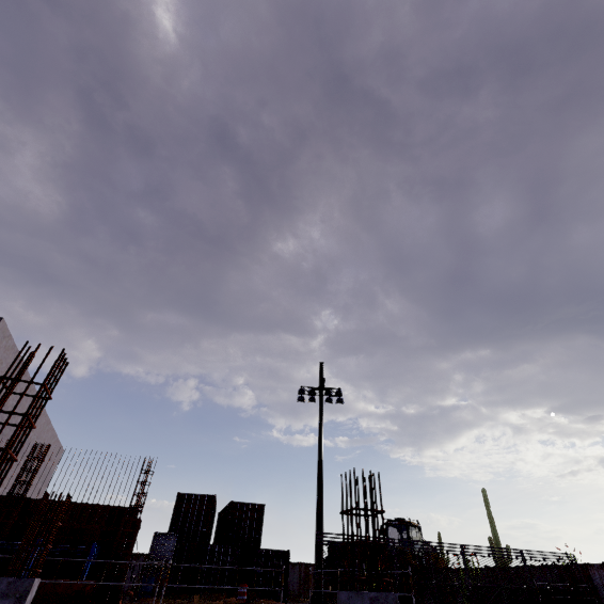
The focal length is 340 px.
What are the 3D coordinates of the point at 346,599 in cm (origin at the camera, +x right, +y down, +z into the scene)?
(61, 398, 468)

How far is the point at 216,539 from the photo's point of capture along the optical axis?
26330 mm

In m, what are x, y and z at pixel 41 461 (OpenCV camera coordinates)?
(-12.21, 7.52, 16.78)

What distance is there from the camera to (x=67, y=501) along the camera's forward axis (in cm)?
815

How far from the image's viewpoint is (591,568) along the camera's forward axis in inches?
781

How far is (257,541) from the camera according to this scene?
76.5 ft

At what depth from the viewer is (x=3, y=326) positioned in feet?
66.1

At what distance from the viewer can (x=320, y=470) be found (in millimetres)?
17462

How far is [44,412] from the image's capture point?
100ft

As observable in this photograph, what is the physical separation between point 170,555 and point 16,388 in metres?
15.5

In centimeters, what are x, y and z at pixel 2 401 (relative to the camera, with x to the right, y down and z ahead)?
(-365, 122, 436)

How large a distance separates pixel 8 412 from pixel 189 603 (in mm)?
17276

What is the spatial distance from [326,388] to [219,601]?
456 inches

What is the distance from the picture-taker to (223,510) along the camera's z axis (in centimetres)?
2637

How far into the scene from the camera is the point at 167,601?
611 inches

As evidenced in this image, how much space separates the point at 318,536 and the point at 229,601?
6656mm
